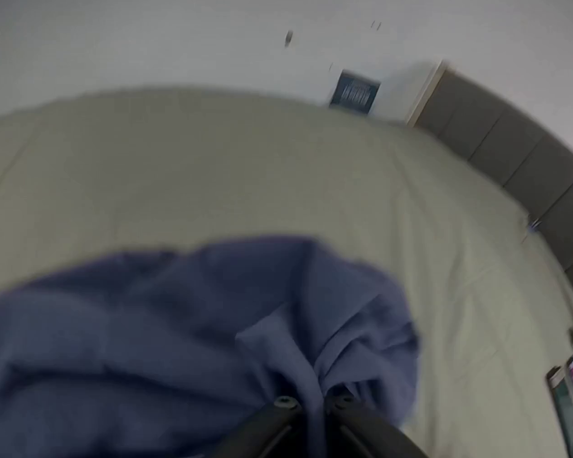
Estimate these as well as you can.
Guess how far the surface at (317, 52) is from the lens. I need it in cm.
around 74.0 cm

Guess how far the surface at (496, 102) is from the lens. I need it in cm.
around 58.8 cm

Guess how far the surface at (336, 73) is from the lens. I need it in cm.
around 80.7 cm

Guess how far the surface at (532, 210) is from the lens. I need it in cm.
around 50.9 cm

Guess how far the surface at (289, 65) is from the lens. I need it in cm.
around 75.4 cm

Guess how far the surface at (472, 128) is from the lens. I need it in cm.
around 68.1 cm

